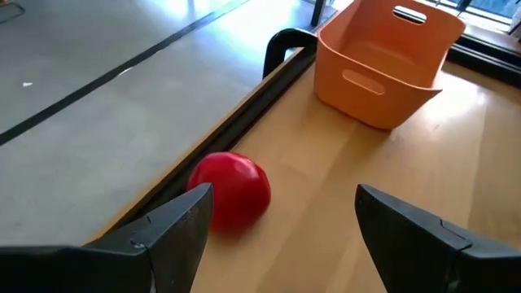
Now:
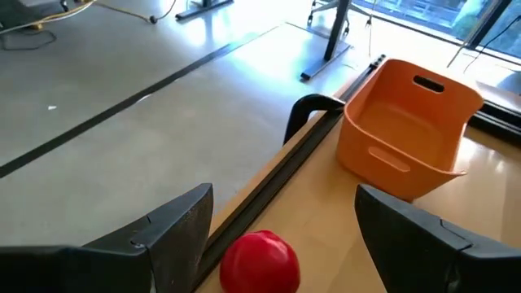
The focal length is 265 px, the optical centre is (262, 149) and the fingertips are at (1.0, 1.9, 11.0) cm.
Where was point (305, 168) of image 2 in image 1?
[282, 103]
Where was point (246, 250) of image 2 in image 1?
[211, 168]
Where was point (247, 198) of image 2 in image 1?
[219, 128]
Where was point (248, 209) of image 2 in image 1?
[221, 138]
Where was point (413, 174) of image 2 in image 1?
[389, 97]
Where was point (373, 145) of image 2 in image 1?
[347, 67]
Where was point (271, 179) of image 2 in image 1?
[245, 110]
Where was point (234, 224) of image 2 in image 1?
[204, 154]
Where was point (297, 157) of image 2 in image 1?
[273, 89]
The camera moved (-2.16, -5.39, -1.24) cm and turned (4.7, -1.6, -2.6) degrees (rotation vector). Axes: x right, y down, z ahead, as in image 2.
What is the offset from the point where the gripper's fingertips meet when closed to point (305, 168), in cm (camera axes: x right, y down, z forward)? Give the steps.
Match in image 1: (282, 103)
Lens distortion: small
Corrected for the turn = (282, 103) rotated by (-4.7, 1.6, 2.6) degrees = (291, 126)
Disparity in y = 126 - 168 = -42 px
Pixels from centre = 126 - 149 = -23 px
Depth = (focal length * move down - pixels from centre * move ahead) / disparity = (265 * (-5.39) - (-23) * (-1.24)) / (-42) = (-1428.35 - 28.52) / (-42) = -1456.87 / (-42) = 34.7 cm
Right of the camera = (x - centre x) * depth / focal length = (305 - 262) * 34.7 / 265 = 5.6 cm
Down from the camera = (y - centre y) * depth / focal length = (168 - 149) * 34.7 / 265 = 2.5 cm
Offset = (right, down, depth) - fingertips = (5.6, 2.5, 34.7) - (1.0, 1.9, 11.0) = (4.6, 0.6, 23.7) cm
Would closing now pinch that exact spot? no
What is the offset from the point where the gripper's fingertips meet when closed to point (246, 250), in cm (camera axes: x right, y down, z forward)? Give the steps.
Match in image 1: (211, 168)
Lens distortion: small
Corrected for the turn = (211, 168) rotated by (-4.7, 1.6, 2.6) degrees = (217, 188)
Disparity in y = 188 - 250 = -62 px
Pixels from centre = 188 - 149 = 39 px
Depth = (focal length * move down - pixels from centre * move ahead) / disparity = (265 * (-5.39) - 39 * (-1.24)) / (-62) = (-1428.35 - (-48.36)) / (-62) = -1379.99 / (-62) = 22.3 cm
Right of the camera = (x - centre x) * depth / focal length = (246 - 262) * 22.3 / 265 = -1.3 cm
Down from the camera = (y - centre y) * depth / focal length = (250 - 149) * 22.3 / 265 = 8.5 cm
Offset = (right, down, depth) - fingertips = (-1.3, 8.5, 22.3) - (1.0, 1.9, 11.0) = (-2.3, 6.6, 11.3) cm
Would closing now pinch that exact spot? no
